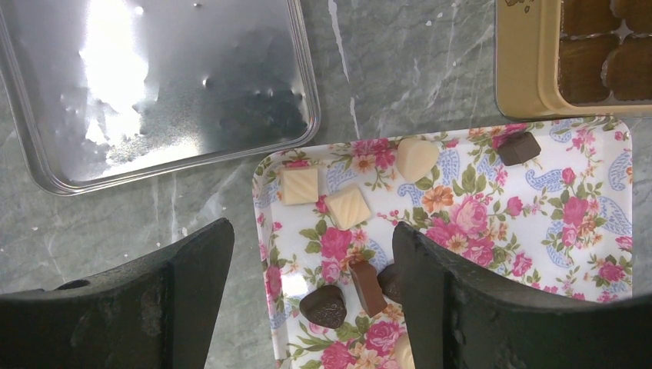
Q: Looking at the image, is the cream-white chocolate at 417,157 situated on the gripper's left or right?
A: right
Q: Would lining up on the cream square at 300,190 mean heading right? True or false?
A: false
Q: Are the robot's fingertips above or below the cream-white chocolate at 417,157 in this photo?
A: below
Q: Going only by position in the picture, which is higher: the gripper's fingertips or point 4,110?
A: point 4,110
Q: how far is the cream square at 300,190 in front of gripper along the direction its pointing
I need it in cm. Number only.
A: 6.0
